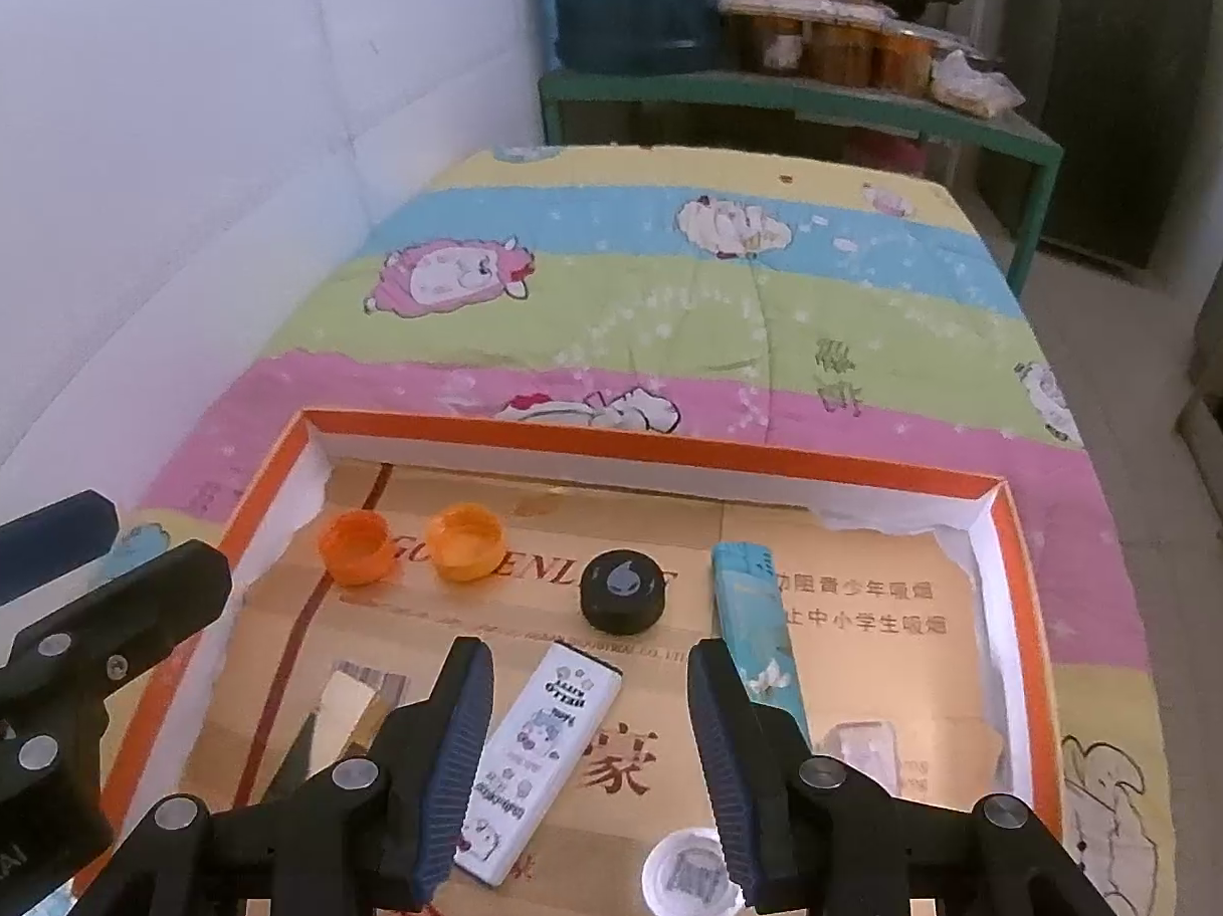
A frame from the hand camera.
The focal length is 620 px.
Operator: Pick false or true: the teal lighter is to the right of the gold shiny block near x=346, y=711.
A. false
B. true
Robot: B
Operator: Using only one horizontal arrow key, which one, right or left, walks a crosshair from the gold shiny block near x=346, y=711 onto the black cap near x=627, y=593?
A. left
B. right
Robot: B
